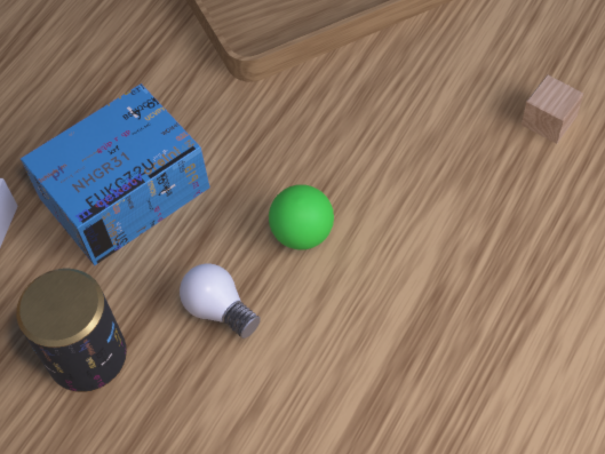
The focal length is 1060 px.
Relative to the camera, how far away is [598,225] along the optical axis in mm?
1045

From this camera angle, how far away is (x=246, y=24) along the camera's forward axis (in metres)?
1.193

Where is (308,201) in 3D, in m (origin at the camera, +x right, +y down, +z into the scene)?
(0.005, -0.024, 1.001)

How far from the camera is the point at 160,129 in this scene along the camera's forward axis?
3.400 feet

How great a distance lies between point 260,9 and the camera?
1.203 meters

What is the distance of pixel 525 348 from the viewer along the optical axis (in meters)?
0.982

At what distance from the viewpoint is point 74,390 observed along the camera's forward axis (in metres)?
0.976

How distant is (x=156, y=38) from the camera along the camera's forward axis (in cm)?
119.2

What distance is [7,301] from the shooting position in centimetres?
103.3

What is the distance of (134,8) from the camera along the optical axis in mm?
1216

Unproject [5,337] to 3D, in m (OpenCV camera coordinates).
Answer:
(-0.281, 0.105, 1.014)

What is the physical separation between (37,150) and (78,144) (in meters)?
0.039

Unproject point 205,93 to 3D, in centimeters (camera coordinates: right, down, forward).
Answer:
(-10.5, -14.5, 115.0)

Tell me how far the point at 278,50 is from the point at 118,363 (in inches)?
14.82

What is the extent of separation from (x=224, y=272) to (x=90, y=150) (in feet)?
0.588
